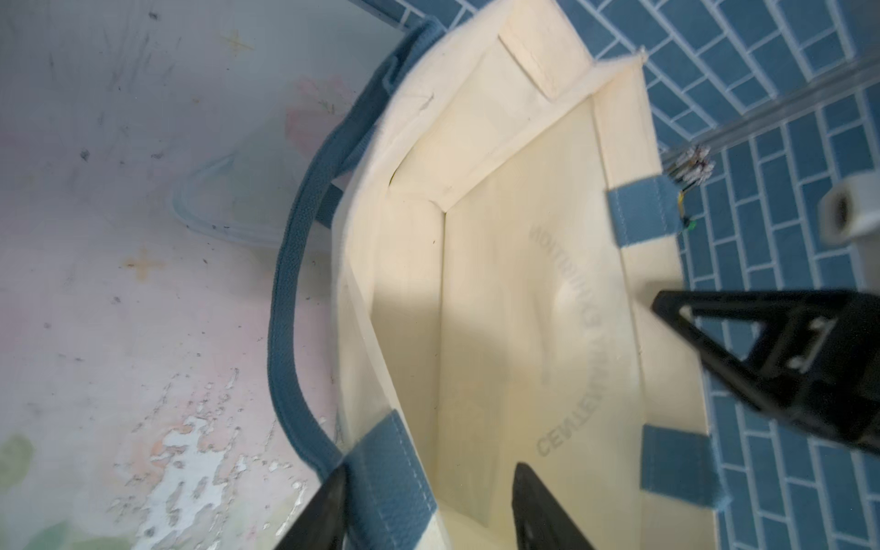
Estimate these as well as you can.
(1) Distance, please: fingertips to the blue strap near [679, 461].
Solution: 16.7 cm
(2) Distance, please: fingertips to the bag near [508, 356].
Solution: 18.7 cm
